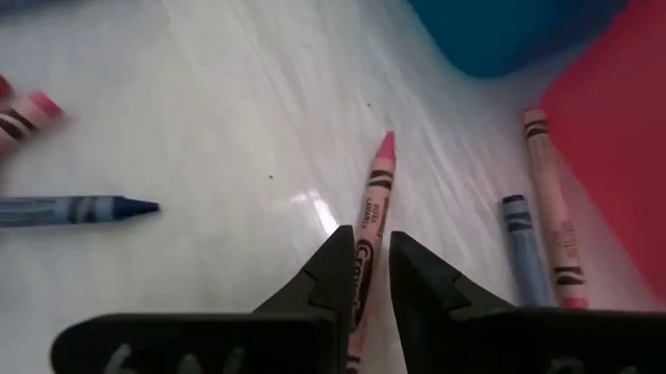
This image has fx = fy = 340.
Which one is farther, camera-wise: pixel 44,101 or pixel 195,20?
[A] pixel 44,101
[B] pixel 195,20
[B]
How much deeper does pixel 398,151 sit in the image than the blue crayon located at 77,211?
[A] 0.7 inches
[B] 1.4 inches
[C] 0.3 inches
[B]
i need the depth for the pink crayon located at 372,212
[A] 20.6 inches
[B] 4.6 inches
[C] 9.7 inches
[B]
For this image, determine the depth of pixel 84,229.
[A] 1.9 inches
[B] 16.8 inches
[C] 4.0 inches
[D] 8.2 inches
[C]
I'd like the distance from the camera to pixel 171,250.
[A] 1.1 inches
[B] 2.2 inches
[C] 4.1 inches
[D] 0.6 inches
[C]
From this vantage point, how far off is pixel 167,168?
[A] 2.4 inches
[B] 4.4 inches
[B]
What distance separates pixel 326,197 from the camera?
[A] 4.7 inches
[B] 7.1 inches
[A]
